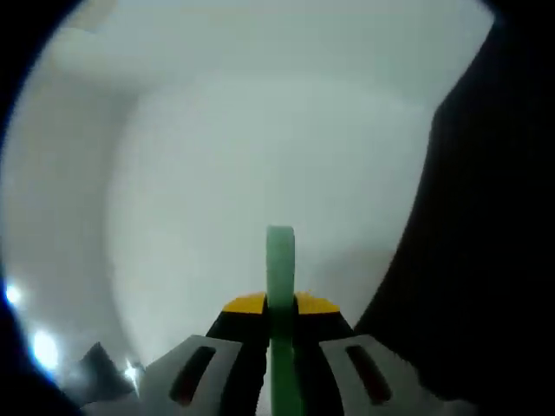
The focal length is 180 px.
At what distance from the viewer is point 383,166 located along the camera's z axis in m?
0.37

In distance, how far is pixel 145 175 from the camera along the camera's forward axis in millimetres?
656

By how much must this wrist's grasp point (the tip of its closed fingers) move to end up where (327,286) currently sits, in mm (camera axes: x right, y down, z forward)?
(114, 141, 305)

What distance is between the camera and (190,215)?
56.4 cm

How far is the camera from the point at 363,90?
357 millimetres

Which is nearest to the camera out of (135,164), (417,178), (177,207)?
(417,178)

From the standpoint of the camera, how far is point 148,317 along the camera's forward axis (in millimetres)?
775

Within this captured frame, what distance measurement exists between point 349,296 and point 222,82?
771 mm

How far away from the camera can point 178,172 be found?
576mm

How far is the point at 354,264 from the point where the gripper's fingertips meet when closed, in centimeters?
33.8

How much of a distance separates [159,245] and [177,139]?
43.3cm

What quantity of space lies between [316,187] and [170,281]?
68.6 cm

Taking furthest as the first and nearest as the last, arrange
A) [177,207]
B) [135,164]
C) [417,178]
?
1. [135,164]
2. [177,207]
3. [417,178]

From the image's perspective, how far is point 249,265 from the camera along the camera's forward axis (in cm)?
50.1

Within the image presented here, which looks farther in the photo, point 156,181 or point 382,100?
point 156,181

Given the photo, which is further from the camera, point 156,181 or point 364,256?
point 156,181

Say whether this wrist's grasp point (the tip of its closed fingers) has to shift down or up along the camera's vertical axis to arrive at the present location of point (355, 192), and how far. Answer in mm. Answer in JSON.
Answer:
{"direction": "up", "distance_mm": 96}

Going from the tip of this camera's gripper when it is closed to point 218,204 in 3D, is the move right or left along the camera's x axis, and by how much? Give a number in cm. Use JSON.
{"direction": "left", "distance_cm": 19.1}

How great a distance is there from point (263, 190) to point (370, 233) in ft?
0.95

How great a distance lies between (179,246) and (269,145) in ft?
1.55

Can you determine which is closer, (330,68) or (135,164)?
(330,68)

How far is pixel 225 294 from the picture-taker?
537mm

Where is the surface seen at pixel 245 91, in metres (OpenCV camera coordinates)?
(-0.102, -0.368, 0.474)

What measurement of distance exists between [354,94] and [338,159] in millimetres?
190

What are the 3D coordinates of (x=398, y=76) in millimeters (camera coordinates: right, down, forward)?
(271, -303, 263)

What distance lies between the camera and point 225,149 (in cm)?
50.6

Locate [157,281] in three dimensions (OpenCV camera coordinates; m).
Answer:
(-0.571, 0.334, 0.676)
